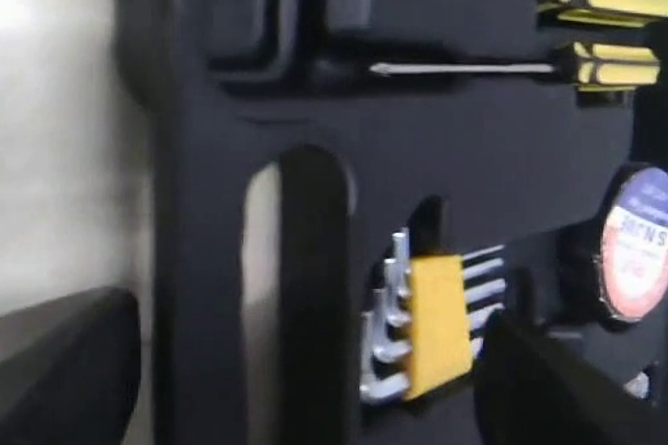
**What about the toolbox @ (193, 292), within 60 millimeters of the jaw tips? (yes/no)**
yes

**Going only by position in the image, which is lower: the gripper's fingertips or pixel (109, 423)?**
pixel (109, 423)

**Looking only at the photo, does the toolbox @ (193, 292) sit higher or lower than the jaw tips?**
higher

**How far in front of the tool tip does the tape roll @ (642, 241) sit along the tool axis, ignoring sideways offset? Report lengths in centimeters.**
approx. 8.9 centimeters

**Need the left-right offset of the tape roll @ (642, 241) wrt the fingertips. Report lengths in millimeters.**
112 millimeters to the right

